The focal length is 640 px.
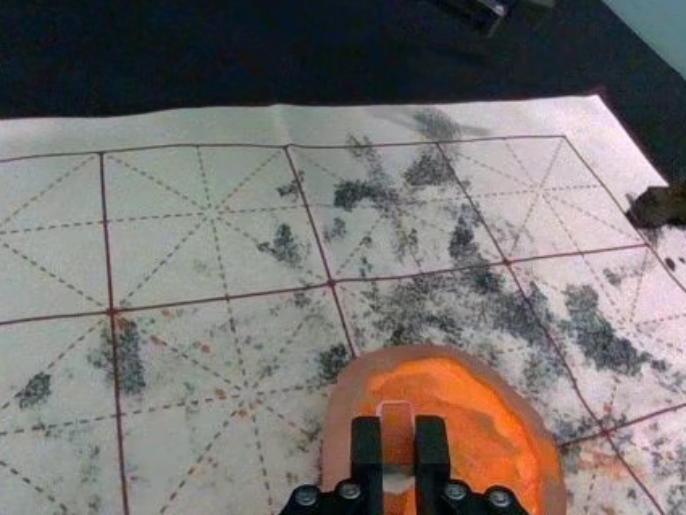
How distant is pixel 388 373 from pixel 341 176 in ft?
0.44

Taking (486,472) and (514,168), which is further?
(514,168)

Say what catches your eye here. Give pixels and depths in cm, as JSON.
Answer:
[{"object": "dish", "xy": [470, 417], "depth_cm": 25.6}, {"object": "block", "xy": [399, 451], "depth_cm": 15.3}]

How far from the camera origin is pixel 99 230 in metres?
0.30

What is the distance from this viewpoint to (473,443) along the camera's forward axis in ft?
0.81

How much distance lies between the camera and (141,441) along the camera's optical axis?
0.791ft

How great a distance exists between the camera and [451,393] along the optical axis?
261mm

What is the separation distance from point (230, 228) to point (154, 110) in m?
0.10

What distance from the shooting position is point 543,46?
50.5cm

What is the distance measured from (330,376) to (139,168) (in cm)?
15.1

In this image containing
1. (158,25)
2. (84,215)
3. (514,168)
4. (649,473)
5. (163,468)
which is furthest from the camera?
(158,25)

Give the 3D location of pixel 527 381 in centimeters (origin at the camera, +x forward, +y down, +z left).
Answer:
(28.8, 5.6, -8.4)

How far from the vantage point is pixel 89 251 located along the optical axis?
0.964 feet

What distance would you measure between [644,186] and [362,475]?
0.33 m

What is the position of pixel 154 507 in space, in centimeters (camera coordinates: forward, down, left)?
(22.8, 8.8, 6.6)

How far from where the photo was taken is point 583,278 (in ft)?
1.11

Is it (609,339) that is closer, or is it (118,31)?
(609,339)

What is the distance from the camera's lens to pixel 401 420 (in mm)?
157
